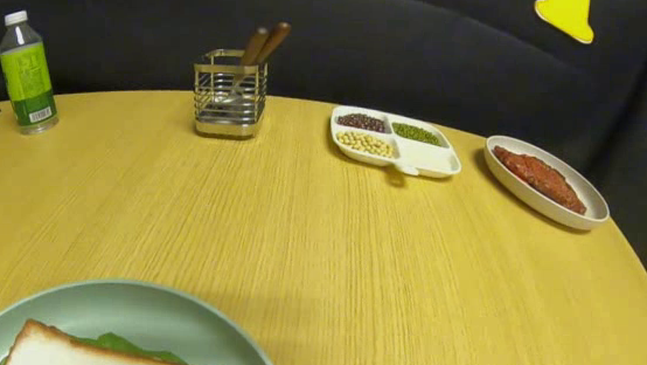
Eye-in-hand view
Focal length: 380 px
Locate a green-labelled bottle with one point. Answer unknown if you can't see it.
(27, 71)
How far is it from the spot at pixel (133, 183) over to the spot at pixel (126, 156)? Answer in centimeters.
about 6.8 cm
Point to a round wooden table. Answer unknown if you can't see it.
(376, 282)
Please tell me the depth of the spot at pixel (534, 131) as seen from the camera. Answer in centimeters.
about 67.6 cm
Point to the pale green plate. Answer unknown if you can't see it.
(189, 317)
